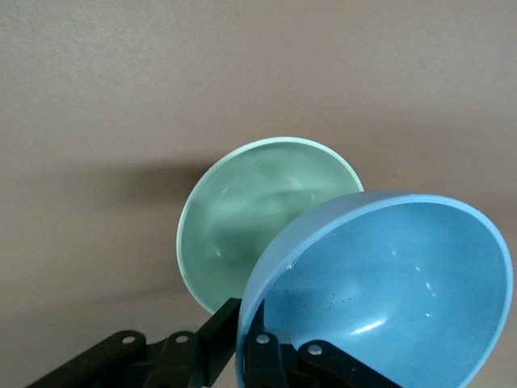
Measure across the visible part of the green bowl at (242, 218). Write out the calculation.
Physical span ≈ 12.5 cm
Edge pixels: (180, 271), (324, 146)
Span in the image = √((324 - 180)² + (271 - 146)²) = 191 px
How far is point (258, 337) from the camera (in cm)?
11.9
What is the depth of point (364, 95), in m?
0.261
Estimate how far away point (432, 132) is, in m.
0.292
